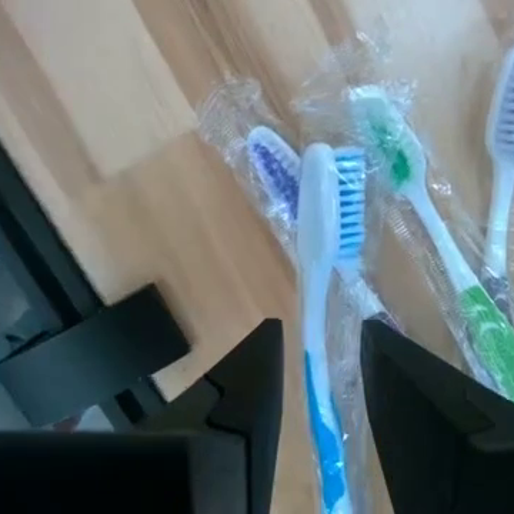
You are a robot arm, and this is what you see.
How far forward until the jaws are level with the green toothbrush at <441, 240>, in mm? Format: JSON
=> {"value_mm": 40}
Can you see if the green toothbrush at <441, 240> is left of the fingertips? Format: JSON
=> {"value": false}
